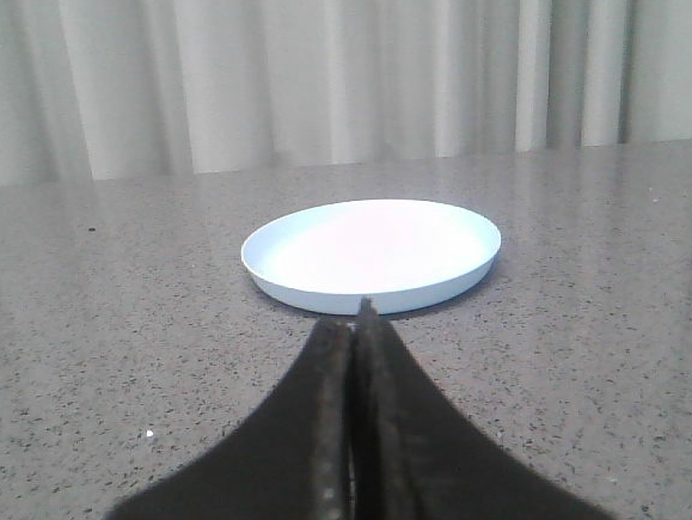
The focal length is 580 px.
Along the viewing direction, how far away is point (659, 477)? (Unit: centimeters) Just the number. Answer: 22.2
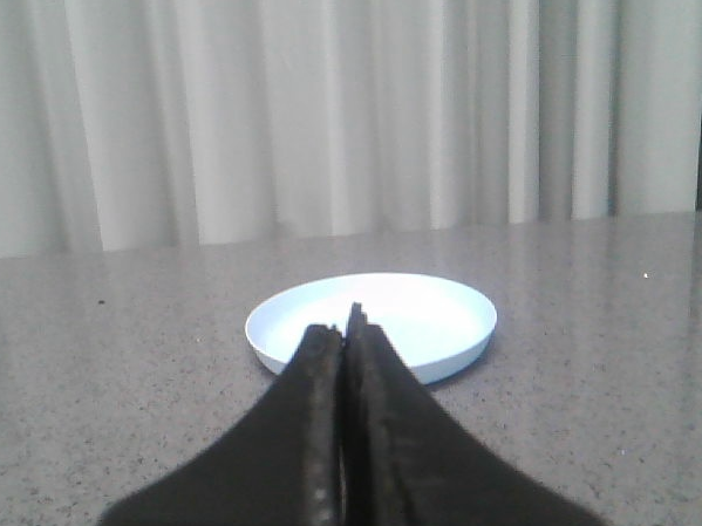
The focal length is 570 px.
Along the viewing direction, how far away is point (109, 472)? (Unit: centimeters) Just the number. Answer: 30.2
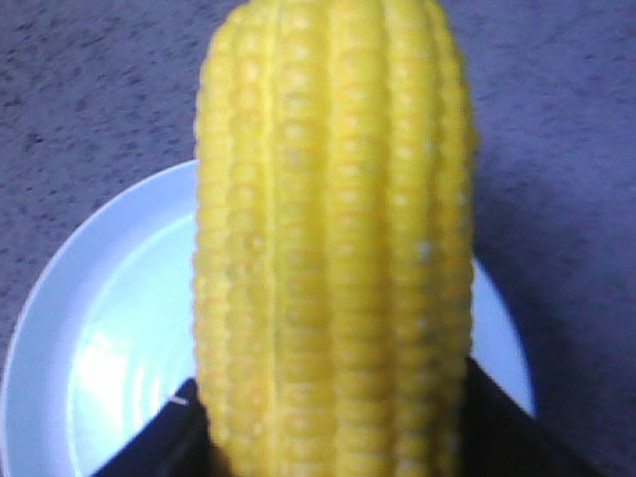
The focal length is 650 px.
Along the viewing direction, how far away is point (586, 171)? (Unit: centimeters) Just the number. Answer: 25.7
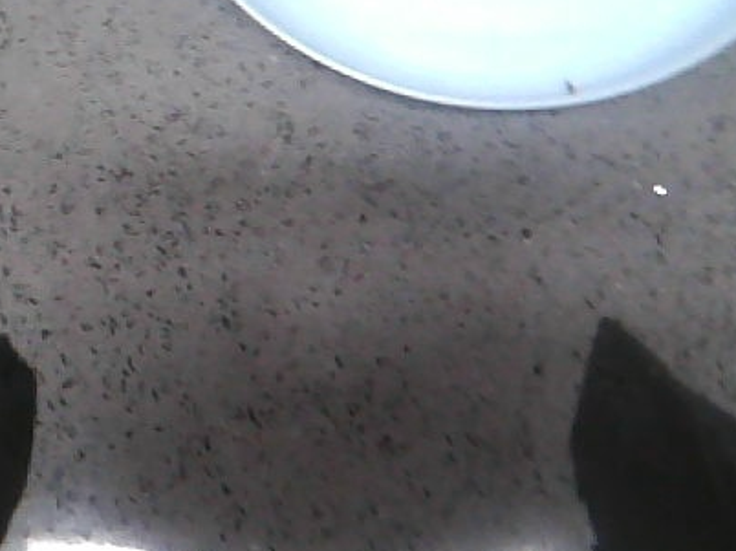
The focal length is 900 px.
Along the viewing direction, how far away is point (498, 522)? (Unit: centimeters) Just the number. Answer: 21.7
